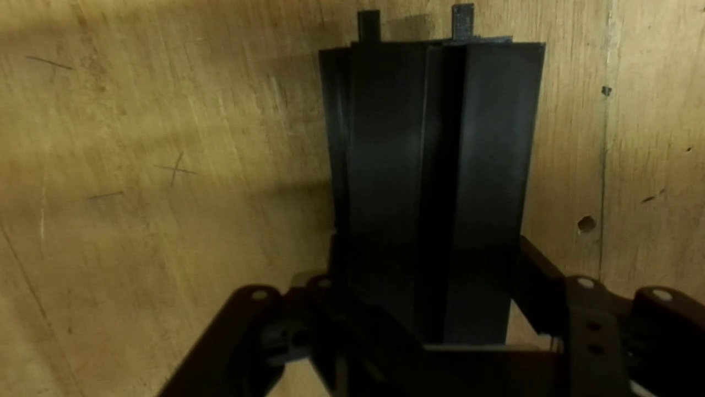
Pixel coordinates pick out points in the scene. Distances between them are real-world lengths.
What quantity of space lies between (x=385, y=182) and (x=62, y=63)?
0.505ft

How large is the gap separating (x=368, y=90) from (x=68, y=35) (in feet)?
0.457

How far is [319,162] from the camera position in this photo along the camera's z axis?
0.653 ft

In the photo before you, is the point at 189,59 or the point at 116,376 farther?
the point at 116,376

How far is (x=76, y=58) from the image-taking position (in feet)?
0.586

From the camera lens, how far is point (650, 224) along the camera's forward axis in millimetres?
219

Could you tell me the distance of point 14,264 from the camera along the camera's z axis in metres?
0.207

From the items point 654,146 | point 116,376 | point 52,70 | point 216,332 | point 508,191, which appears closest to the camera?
point 216,332

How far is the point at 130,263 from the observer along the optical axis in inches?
8.29

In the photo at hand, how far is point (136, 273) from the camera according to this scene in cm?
21.3

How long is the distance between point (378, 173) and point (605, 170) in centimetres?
13.7

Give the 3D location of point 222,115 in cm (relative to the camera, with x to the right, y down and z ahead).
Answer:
(-6.2, -4.0, 19.0)

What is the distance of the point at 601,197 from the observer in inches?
8.39

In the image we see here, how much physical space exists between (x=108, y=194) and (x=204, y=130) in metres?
0.059

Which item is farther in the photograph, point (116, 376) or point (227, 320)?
point (116, 376)

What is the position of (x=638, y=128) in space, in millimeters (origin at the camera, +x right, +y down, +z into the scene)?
(142, -36, 202)

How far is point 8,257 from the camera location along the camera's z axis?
0.676 feet

